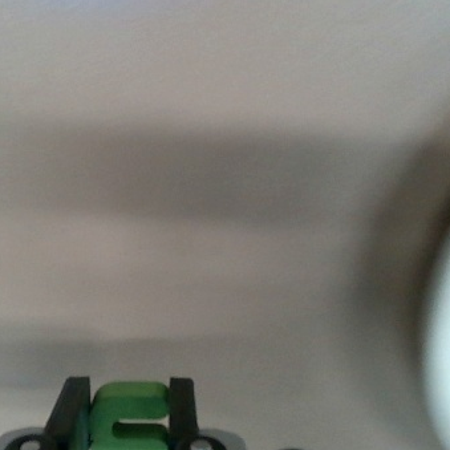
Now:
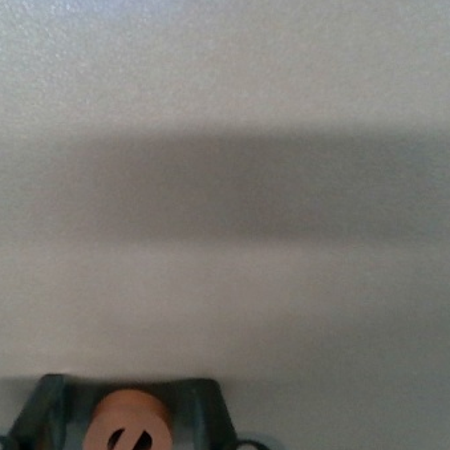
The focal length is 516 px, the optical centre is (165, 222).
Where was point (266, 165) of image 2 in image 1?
out of view
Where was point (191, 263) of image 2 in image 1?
out of view
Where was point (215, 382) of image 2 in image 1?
on the gripper
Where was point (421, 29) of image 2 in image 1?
out of view
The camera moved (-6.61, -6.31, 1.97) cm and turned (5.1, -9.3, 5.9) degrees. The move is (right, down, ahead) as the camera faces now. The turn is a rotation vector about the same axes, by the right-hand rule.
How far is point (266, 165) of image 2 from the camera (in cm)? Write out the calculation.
In image 1: out of view, so can't triangulate
Depth ≈ 13.8 cm
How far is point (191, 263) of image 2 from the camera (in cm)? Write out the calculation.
In image 1: out of view, so can't triangulate
Depth ≈ 14.5 cm
